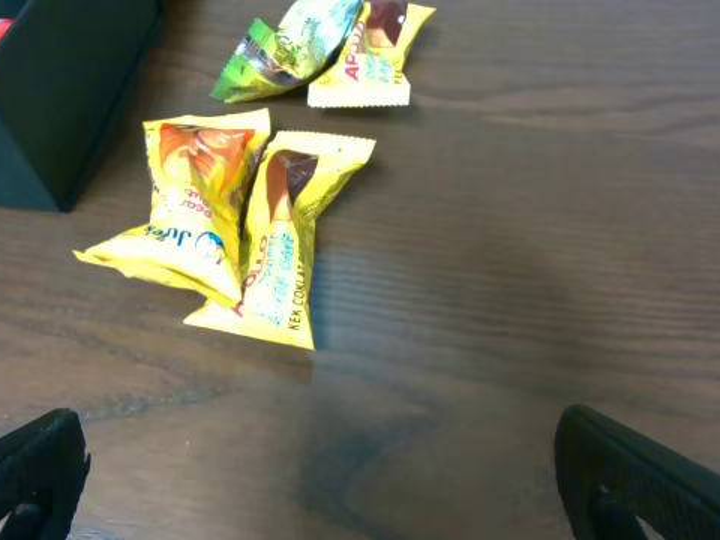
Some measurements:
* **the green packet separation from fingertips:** 21.9 cm
